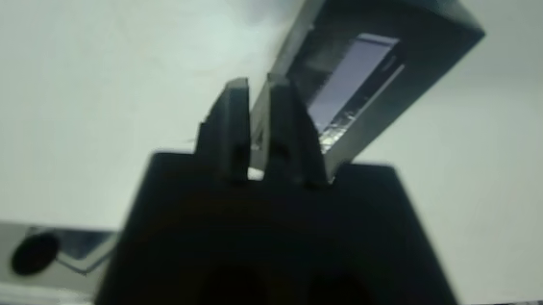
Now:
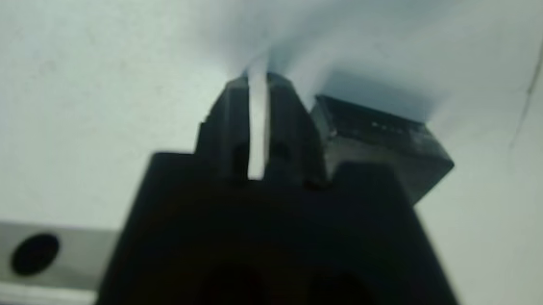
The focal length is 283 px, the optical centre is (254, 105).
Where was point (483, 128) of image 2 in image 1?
out of view
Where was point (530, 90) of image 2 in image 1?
out of view
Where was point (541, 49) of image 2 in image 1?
out of view
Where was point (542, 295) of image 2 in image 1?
out of view
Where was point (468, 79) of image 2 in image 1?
out of view
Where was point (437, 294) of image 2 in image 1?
on the gripper
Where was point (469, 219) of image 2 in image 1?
out of view
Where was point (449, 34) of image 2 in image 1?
out of view
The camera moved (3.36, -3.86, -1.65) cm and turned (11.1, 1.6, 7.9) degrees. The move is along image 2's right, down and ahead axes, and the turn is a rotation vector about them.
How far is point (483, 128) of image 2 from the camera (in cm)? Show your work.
Same point in image 1: out of view, so can't triangulate
Depth by eye ≈ 12.8 cm
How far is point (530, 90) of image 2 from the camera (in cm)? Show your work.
Same point in image 1: out of view, so can't triangulate
Depth by eye ≈ 11.5 cm
